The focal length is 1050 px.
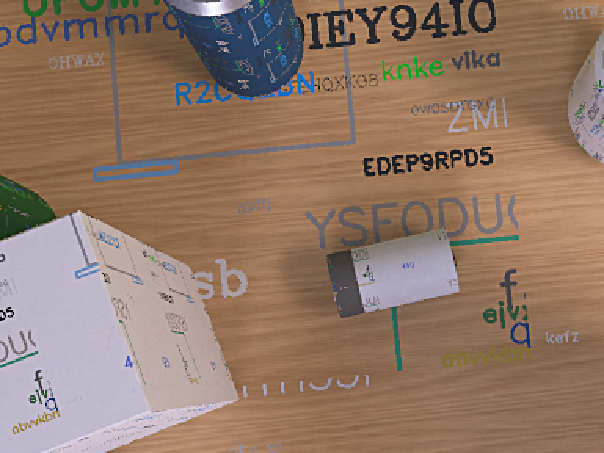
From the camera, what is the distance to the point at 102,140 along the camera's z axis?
0.570 metres

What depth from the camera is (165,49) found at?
0.573m

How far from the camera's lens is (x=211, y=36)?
46.4 centimetres

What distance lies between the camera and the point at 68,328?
36.3 cm

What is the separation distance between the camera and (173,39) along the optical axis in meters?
0.574

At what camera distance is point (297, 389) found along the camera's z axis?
1.775 ft

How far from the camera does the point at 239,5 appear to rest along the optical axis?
435mm

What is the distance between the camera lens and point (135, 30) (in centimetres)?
57.7
